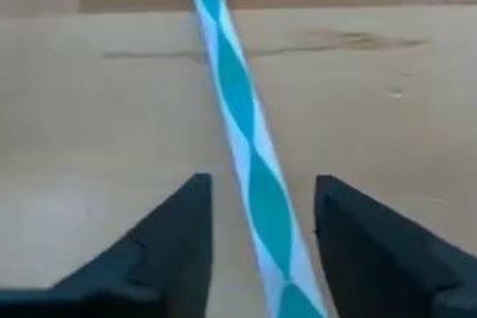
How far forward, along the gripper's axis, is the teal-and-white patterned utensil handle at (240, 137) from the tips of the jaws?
Approximately 1.0 in.

